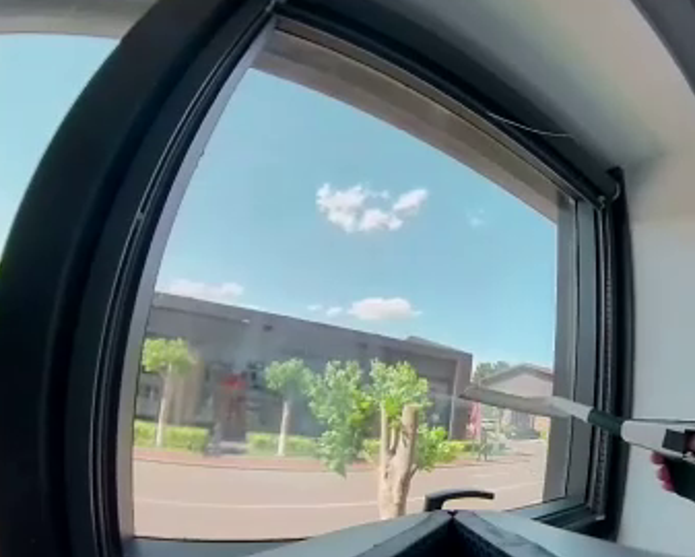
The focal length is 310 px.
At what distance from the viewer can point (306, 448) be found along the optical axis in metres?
0.373

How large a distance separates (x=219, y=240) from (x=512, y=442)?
1.905ft

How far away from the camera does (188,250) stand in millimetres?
391

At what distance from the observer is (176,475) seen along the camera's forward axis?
1.045ft

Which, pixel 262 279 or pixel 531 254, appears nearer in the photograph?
pixel 262 279

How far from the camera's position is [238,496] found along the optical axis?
332mm

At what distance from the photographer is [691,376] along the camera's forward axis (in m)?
0.338

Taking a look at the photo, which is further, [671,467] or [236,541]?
[236,541]

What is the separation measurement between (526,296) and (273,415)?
503mm

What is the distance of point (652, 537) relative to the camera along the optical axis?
0.272 m

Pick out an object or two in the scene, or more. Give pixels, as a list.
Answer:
- squeegee (541,411)

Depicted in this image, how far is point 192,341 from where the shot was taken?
0.366 metres

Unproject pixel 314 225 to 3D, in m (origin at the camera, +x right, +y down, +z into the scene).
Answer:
(-0.045, -0.071, 0.449)

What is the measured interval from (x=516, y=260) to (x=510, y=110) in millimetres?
293

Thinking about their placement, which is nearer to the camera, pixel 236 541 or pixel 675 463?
pixel 675 463

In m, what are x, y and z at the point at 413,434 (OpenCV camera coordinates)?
(0.090, 0.231, 0.420)

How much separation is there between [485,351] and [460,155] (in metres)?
0.368

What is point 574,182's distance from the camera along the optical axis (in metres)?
0.587
